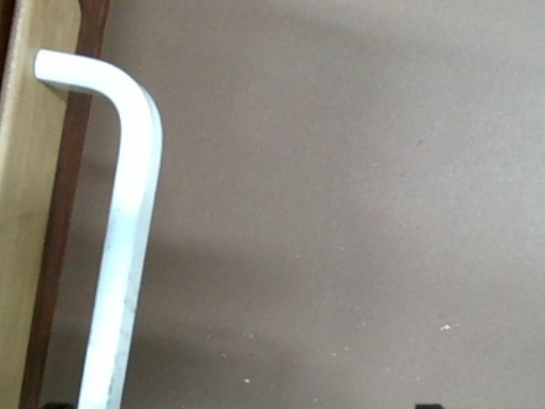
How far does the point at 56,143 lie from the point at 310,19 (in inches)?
6.41

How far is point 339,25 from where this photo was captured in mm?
283

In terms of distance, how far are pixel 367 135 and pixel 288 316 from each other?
0.098m

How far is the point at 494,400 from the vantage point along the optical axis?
10.58 inches

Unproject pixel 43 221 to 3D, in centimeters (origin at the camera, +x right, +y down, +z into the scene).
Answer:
(-6.6, 0.5, 16.3)

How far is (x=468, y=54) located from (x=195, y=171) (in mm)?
147

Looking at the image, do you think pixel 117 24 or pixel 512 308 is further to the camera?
pixel 117 24

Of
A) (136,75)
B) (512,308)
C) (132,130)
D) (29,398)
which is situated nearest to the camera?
(132,130)

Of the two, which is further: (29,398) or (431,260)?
(431,260)

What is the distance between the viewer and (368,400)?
10.88 inches

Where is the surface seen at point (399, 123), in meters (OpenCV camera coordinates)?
(0.062, -0.040, 0.278)

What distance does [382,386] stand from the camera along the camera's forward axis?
27.6 cm

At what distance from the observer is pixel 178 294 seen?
0.952 feet

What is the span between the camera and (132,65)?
29.6cm

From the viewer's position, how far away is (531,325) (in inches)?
10.53

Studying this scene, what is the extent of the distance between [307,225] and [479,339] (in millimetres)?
100

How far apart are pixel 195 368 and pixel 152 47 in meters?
0.167

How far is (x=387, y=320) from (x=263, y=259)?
6.8 centimetres

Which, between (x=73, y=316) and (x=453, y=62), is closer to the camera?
(x=453, y=62)

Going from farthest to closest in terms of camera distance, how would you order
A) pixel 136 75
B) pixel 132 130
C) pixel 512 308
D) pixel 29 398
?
pixel 136 75
pixel 512 308
pixel 29 398
pixel 132 130

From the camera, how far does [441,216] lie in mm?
274

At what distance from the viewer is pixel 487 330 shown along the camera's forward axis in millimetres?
270

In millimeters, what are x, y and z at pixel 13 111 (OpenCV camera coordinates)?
(-66, -24, 145)
